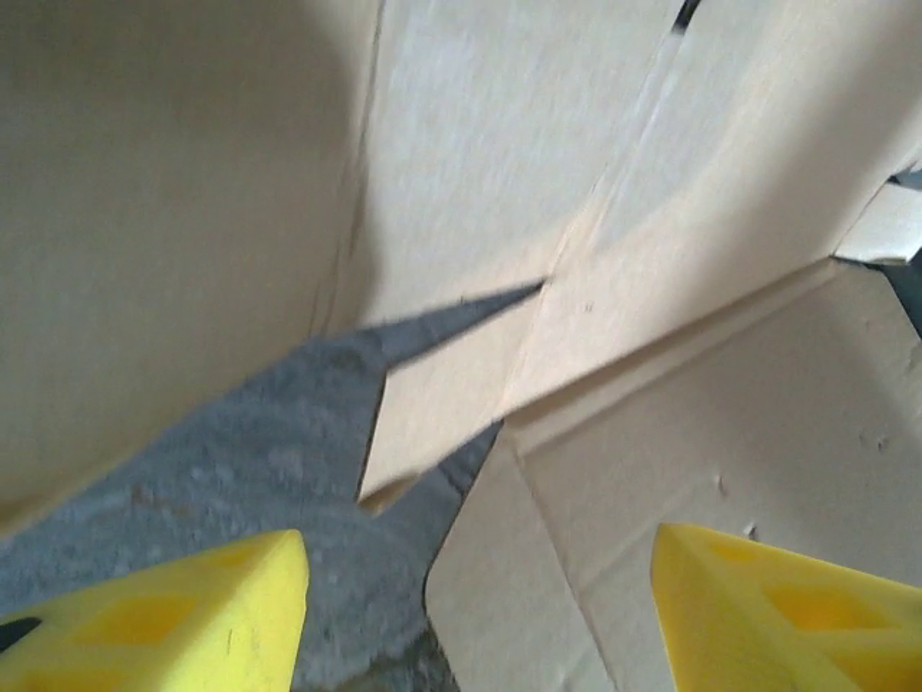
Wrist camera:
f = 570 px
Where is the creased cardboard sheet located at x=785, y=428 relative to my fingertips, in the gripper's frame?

Right by 143 mm, then down by 74 mm, then forward by 150 mm.

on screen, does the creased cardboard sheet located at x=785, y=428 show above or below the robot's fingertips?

Above.

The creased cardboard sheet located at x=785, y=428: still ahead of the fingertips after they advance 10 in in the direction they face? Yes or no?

No.

